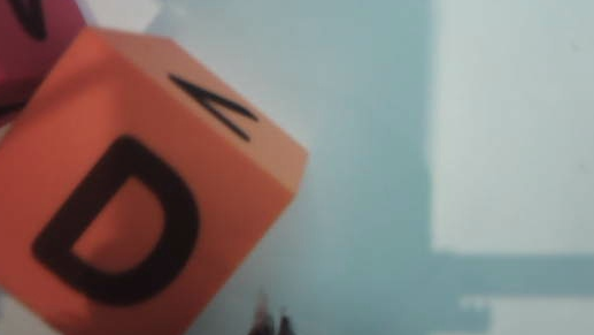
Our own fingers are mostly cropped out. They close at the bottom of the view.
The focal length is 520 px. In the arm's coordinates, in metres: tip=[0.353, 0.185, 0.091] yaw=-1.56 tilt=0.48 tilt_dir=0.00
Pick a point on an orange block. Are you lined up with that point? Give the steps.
Orange block: pixel (137, 180)
Going straight down, the gripper lands at: (294, 239)
Error right in the image ≈ -0.028 m
Error up in the image ≈ 0.025 m
Image right, in the arm's axes = (cos(yaw), sin(yaw)) = (cos(-1.56), sin(-1.56)) = (0.011, -1.000)
Image up, in the arm's axes = (-sin(yaw), cos(yaw)) = (1.000, 0.011)
Move = error right · image right + error up · image up = -0.028 · (0.011, -1.000) + 0.025 · (1.000, 0.011) = (0.025, 0.028) m
New position = tip + move = (0.353, 0.185) + (0.025, 0.028) = (0.378, 0.213) m
Length of the move = √(0.025² + 0.028²) = 0.038 m
Lined up (within 0.02 m)? 0.038 ≥ 0.02, so no
